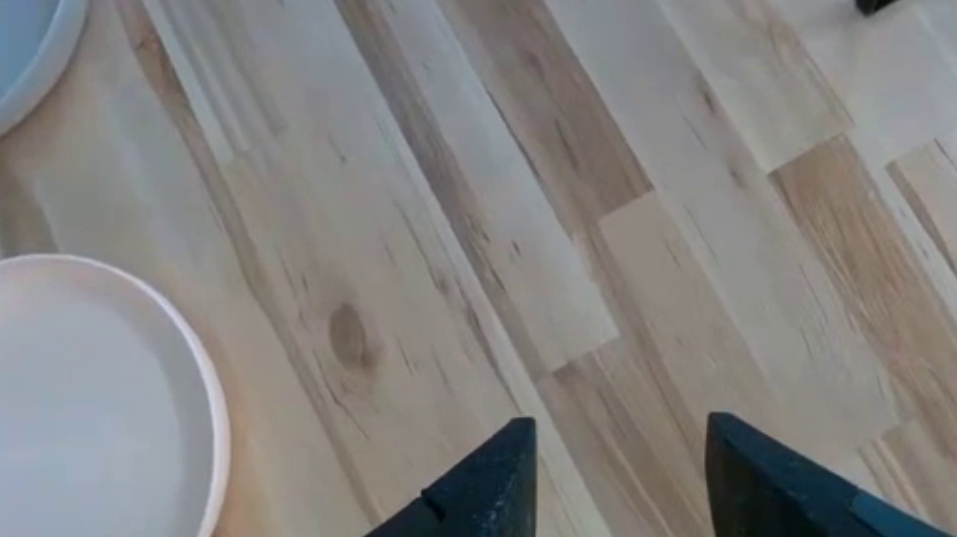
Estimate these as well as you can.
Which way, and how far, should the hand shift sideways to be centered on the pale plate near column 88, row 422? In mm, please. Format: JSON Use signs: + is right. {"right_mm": -240}
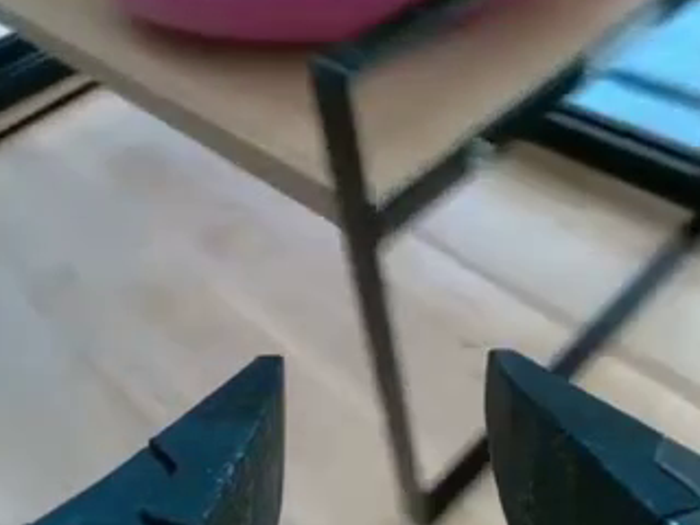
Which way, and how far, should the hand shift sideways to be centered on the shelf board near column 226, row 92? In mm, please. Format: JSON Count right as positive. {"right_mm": -37}
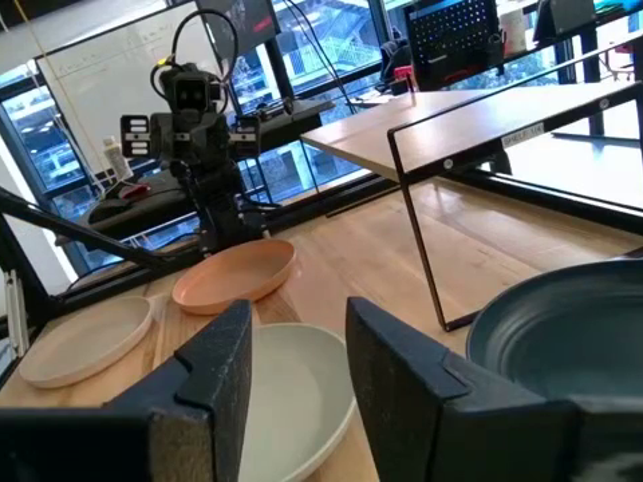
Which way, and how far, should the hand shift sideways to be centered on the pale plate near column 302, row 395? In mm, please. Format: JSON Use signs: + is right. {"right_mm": 26}
